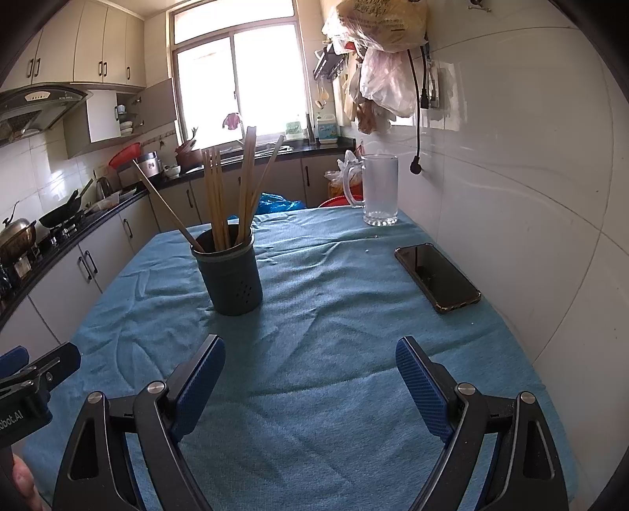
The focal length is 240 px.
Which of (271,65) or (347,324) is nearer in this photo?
(347,324)

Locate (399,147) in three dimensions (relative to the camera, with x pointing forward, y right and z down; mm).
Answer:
(753, 325, -451)

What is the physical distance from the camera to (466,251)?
49.7 centimetres

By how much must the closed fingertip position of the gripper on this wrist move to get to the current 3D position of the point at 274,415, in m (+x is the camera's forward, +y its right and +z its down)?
(0.064, -0.034, 0.096)

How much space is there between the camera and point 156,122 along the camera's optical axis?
1.491m

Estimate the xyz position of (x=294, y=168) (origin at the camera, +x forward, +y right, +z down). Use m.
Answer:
(1.391, -0.096, -0.639)

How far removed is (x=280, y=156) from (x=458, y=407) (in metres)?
1.505

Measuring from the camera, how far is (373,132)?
0.963 metres

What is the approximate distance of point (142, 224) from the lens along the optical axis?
129.6 cm

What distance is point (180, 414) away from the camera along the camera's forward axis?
0.199ft

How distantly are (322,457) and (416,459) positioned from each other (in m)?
0.079

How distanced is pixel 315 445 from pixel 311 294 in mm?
207

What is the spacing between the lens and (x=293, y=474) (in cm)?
14.4

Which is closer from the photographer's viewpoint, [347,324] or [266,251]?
[347,324]

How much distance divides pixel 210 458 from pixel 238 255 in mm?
220

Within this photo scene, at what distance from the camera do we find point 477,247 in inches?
17.88

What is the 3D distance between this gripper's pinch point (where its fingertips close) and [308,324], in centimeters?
16.4

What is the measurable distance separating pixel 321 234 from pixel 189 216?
1349mm

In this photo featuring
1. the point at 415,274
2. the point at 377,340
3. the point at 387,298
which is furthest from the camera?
the point at 415,274

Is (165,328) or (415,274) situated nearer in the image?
(165,328)

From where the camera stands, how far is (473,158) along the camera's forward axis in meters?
0.393

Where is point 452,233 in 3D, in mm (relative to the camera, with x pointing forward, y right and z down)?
(547, 373, -100)

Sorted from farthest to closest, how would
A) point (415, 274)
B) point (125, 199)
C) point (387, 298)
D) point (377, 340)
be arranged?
1. point (125, 199)
2. point (415, 274)
3. point (387, 298)
4. point (377, 340)

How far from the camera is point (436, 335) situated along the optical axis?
0.250m

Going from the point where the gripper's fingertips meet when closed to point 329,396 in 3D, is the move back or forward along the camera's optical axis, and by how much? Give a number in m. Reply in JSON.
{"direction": "forward", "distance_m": 0.077}

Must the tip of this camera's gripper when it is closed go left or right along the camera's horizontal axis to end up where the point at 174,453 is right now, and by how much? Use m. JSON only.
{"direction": "left", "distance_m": 0.036}

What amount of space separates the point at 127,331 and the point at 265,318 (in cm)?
23.0
